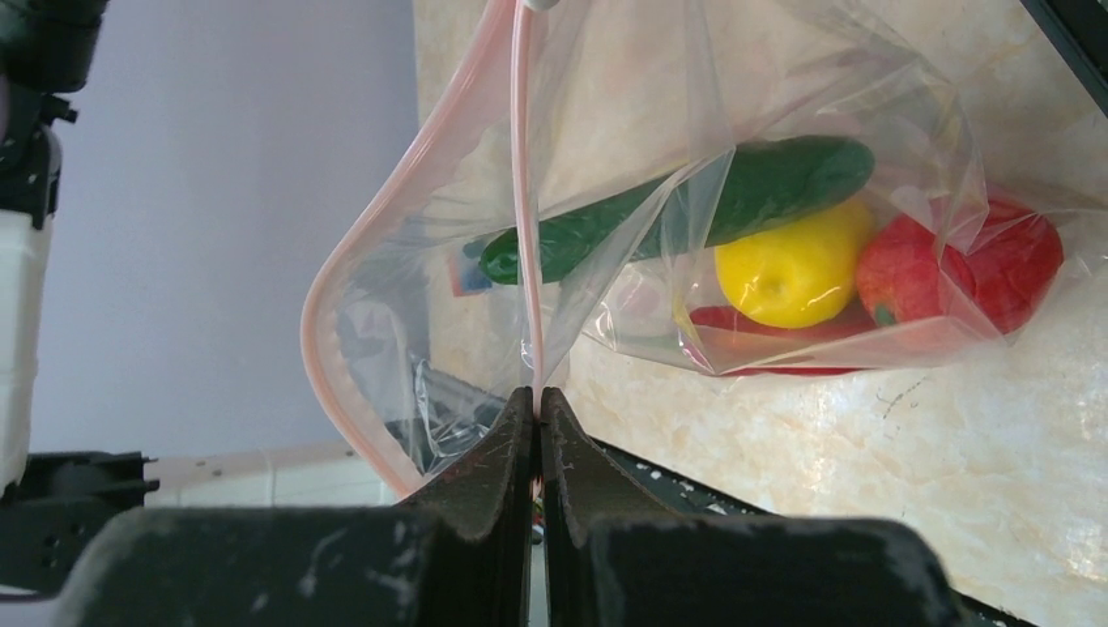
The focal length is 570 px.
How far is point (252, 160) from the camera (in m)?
0.704
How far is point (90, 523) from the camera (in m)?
0.359
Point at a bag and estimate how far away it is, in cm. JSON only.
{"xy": [775, 225], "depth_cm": 25.0}
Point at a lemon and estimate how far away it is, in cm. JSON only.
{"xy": [787, 268], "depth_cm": 25.7}
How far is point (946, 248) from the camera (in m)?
0.215
